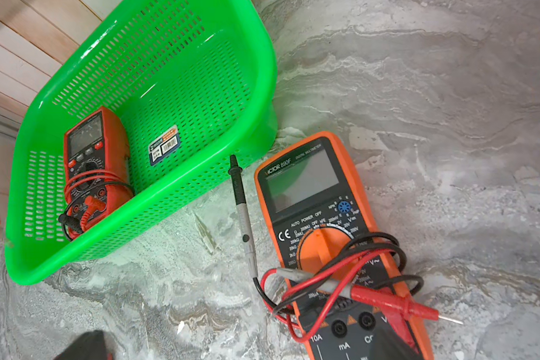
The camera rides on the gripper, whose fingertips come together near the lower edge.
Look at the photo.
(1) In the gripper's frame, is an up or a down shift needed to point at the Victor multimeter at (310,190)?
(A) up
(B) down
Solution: (B) down
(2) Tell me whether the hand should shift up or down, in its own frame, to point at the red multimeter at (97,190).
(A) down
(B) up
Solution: (A) down
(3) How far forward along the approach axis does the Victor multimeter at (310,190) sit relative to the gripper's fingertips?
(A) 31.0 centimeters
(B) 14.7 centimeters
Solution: (B) 14.7 centimeters
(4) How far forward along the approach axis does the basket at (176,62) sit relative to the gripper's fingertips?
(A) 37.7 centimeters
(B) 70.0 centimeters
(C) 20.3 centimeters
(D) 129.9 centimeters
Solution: (A) 37.7 centimeters
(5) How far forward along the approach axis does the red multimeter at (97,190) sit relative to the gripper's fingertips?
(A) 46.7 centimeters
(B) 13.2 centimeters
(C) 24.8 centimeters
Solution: (C) 24.8 centimeters
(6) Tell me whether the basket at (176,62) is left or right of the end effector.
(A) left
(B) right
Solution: (A) left
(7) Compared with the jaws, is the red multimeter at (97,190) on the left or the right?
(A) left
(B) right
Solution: (A) left
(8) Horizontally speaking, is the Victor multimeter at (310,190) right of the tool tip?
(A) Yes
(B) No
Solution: (A) Yes
